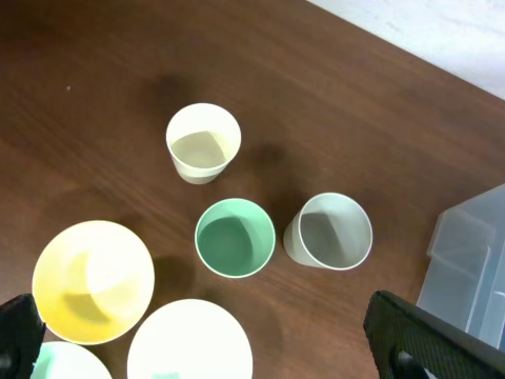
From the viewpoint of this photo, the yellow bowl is 0.387 m away.
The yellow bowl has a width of 0.120 m.
